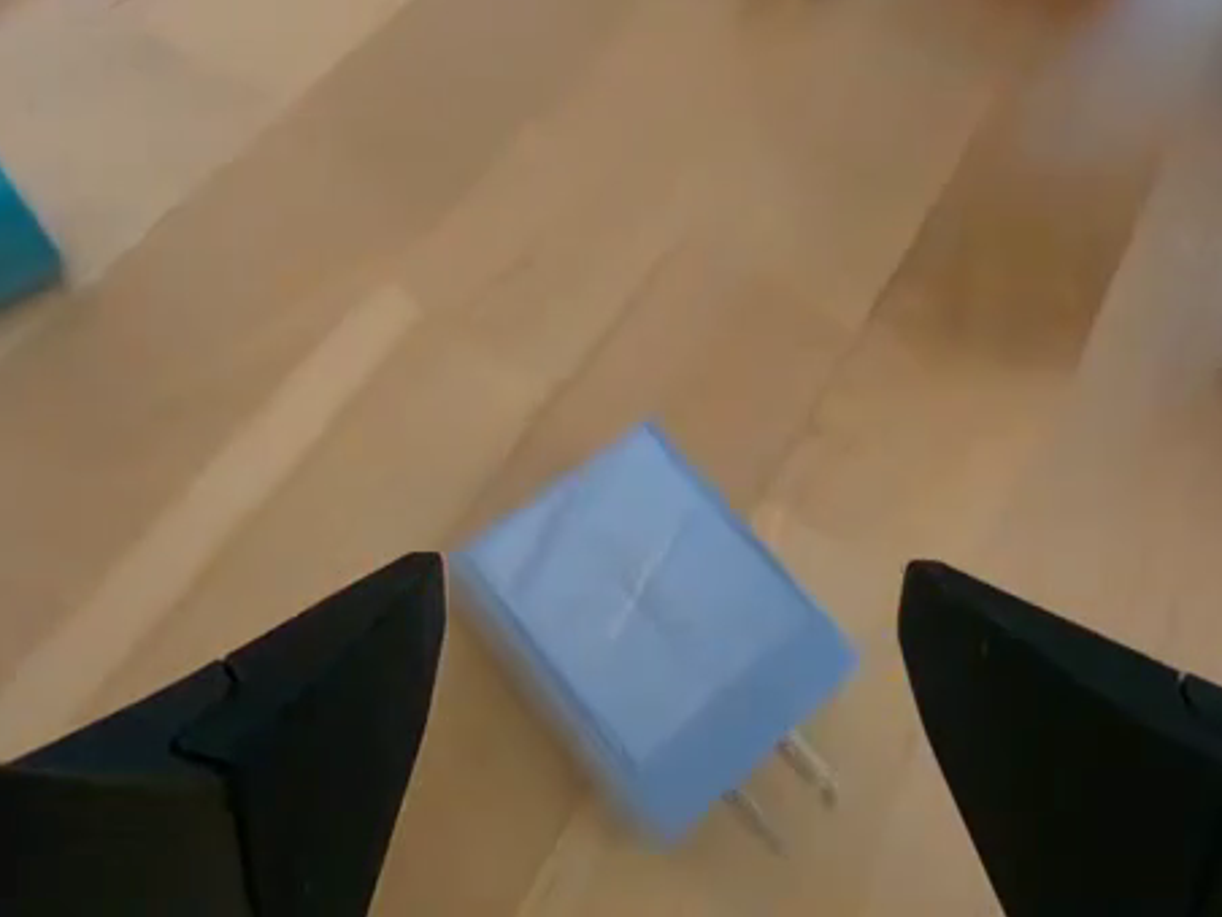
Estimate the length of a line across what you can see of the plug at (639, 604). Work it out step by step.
Real span ≈ 5.4 cm
Edges: (547, 488), (763, 762)
Span in pixels = √((763 − 547)² + (762 − 488)²) = 349 px
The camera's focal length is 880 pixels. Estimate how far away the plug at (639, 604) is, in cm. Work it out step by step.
Depth = focal length × real span ÷ span in pixels = 880 × 5.4 ÷ 349 = 13.6 cm
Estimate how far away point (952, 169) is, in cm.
22.5
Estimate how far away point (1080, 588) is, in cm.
18.1
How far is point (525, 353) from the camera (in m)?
0.188
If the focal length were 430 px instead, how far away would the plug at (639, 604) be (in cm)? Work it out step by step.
Depth = focal length × real span ÷ span in pixels = 430 × 5.4 ÷ 349 = 6.7 cm
